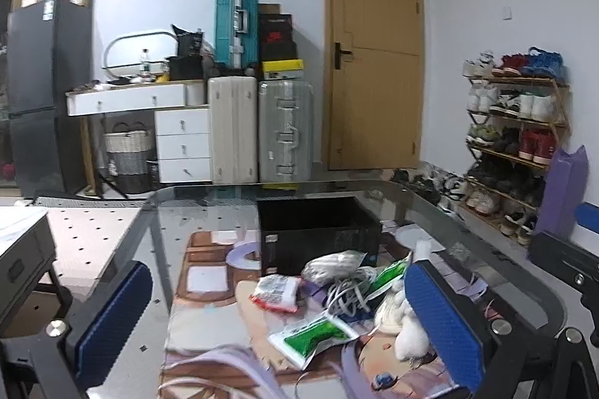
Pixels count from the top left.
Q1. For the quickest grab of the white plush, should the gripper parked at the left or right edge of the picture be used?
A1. right

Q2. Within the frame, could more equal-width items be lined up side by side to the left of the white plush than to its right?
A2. yes

